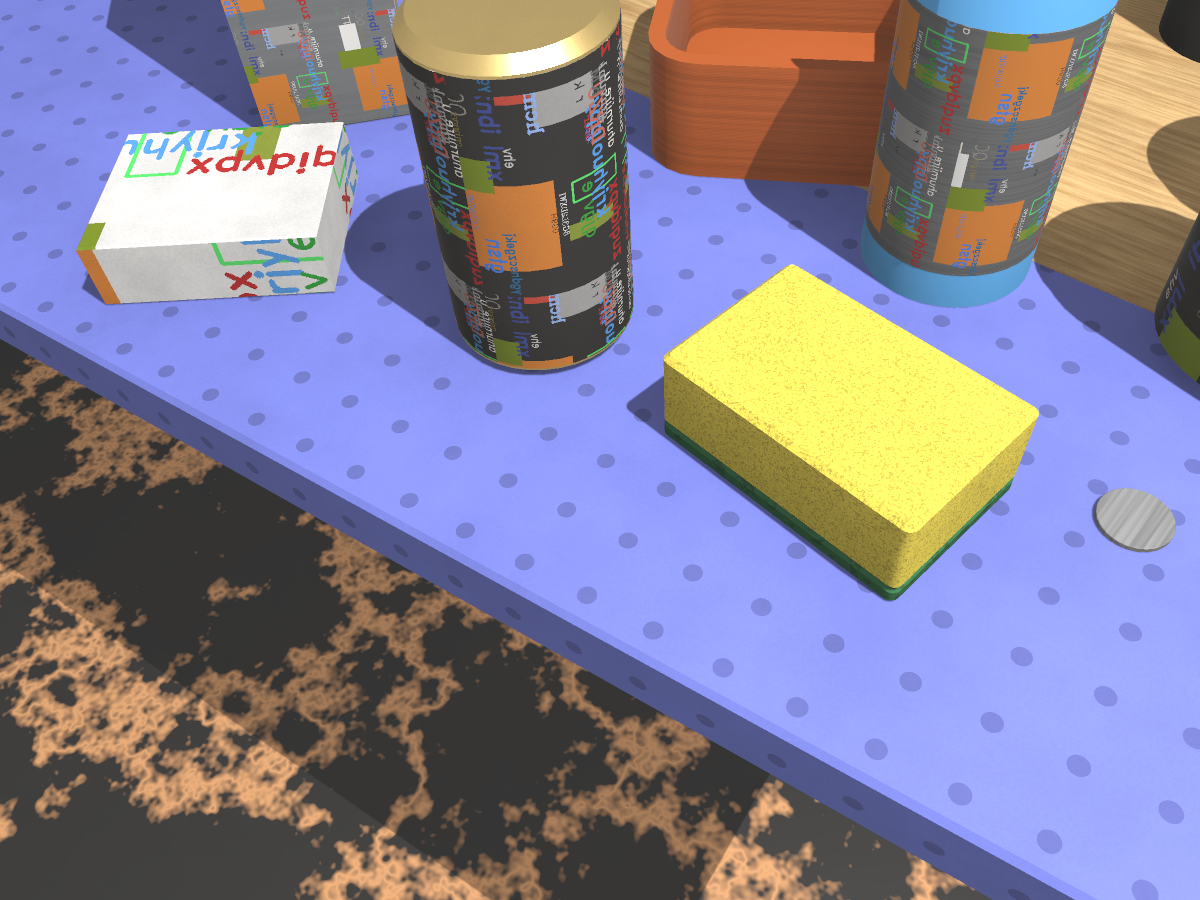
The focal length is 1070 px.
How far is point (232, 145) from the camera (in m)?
0.430
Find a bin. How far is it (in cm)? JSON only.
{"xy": [770, 95], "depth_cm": 41.1}
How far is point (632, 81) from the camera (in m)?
0.493
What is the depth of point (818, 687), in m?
0.296
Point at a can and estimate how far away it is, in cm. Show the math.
Location: (524, 170)
Opposite edges: (426, 187), (627, 178)
Size in pixels = sqrt((627 - 426)^2 + (187 - 178)^2) = 201 px
Actual size: about 6.3 cm
Distance from the camera = focal length * actual size / size in pixels = 1070 * 6.3 / 201 = 33.5 cm
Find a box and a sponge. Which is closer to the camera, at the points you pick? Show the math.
Box: at (223, 214), depth: about 40.1 cm
Sponge: at (845, 426), depth: about 30.6 cm
Compare the depths: 30.6 < 40.1
Closer to the camera: sponge
